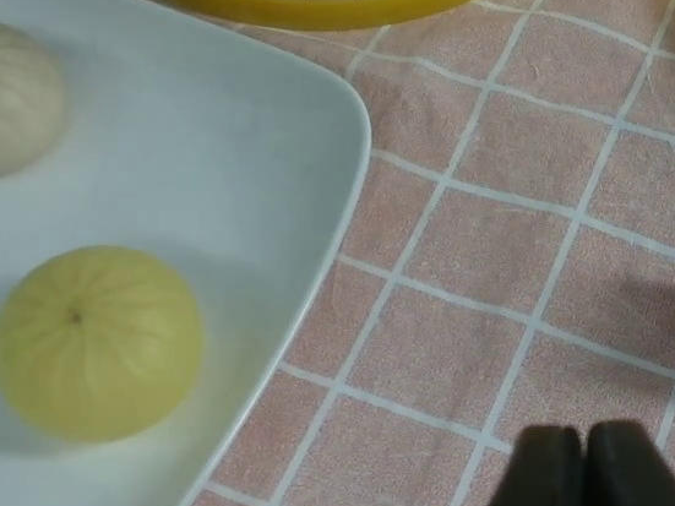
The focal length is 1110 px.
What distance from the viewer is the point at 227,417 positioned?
33.0cm

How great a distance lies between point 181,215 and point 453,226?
8.8 centimetres

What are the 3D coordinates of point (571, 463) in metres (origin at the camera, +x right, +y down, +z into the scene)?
(0.022, 0.020, 0.102)

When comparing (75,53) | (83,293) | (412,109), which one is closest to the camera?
(83,293)

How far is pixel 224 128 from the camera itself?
15.27 inches

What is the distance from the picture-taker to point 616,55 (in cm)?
38.6

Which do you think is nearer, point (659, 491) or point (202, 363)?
point (659, 491)

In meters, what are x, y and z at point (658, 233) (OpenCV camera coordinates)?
(0.102, -0.006, 0.347)

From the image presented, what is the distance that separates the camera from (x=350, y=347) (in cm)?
34.7

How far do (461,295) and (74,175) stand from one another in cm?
13.6

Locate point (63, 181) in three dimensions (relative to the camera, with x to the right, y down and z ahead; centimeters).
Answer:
(-8.9, -2.4, 38.9)

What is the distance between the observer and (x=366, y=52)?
0.402 metres

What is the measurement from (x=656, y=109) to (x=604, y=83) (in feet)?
0.070

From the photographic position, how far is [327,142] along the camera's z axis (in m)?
0.363

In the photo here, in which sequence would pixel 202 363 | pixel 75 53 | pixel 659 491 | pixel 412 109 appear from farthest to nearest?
pixel 75 53 > pixel 412 109 > pixel 202 363 > pixel 659 491

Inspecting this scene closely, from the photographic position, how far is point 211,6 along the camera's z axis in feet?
1.378

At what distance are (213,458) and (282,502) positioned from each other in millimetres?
26

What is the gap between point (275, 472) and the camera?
0.330m

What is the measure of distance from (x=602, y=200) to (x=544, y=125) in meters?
0.036

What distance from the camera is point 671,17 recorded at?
1.286 feet

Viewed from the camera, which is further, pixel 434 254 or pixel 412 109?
pixel 412 109

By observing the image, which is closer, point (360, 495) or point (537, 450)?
point (537, 450)

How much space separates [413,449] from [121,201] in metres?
0.130
